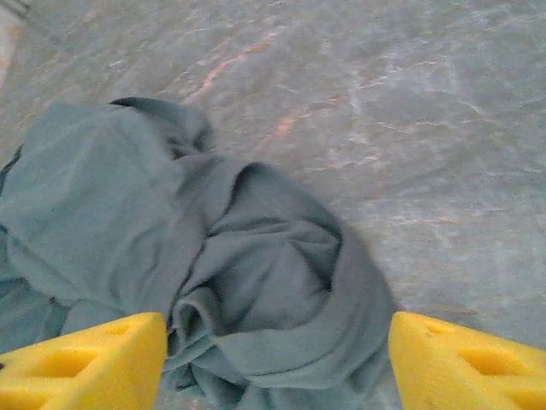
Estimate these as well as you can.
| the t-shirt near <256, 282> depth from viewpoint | 21 centimeters |
